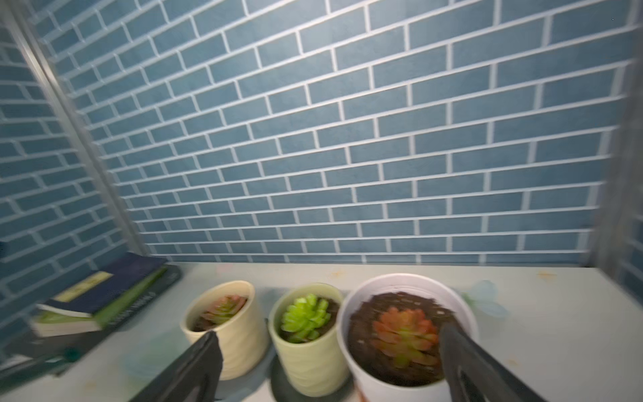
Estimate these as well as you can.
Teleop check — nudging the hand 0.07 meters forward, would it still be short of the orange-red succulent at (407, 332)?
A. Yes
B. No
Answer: A
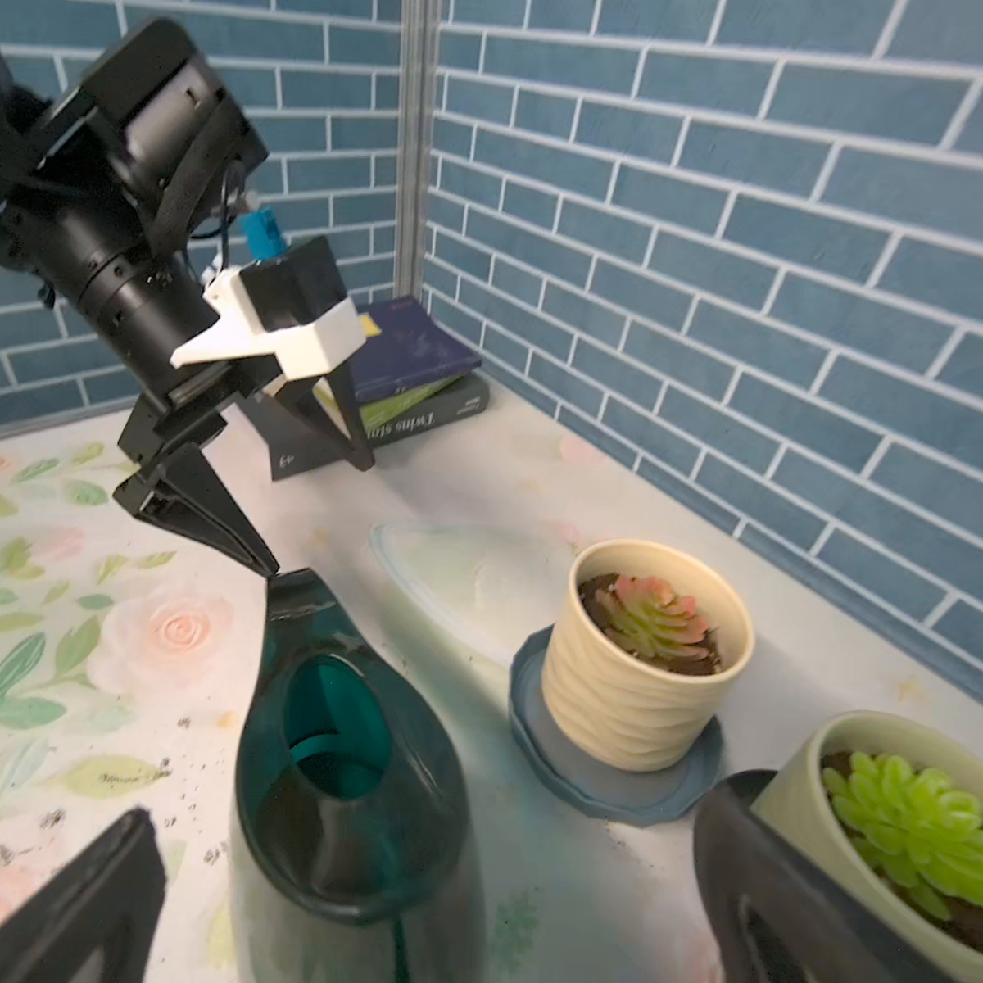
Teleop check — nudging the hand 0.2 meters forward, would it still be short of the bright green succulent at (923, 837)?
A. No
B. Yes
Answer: A
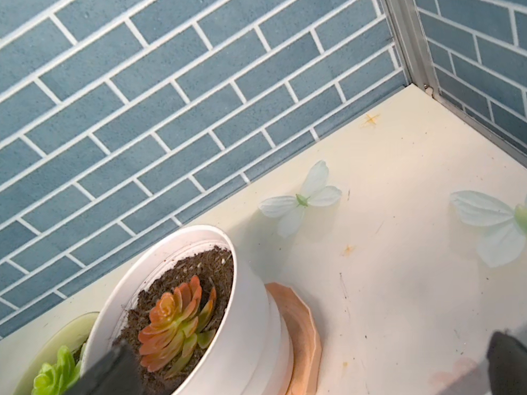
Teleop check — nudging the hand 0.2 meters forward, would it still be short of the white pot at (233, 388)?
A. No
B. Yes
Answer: A
